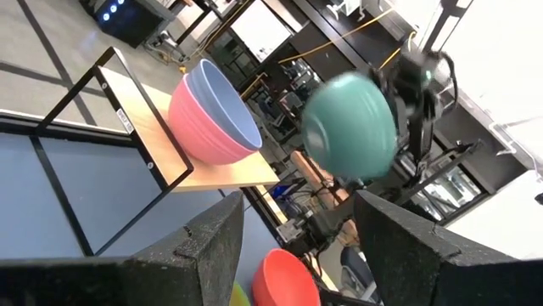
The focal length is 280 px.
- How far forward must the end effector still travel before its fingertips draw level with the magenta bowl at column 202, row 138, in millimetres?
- Roughly 235 mm ahead of the tips.
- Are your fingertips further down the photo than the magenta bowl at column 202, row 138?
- Yes.
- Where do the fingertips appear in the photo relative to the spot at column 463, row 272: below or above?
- In the photo, the fingertips are above the spot at column 463, row 272.
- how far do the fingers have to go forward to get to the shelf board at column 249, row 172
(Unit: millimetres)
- Close to 393 mm.
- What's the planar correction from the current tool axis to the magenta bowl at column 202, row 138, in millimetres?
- It's 101 mm to the left and 43 mm down in the gripper's frame.
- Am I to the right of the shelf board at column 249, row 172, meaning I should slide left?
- yes
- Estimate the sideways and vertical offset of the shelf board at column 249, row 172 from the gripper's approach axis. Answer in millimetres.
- In gripper coordinates, pointing the fingers straight at the shelf board at column 249, row 172 calls for a shift of 59 mm to the left and 158 mm down.
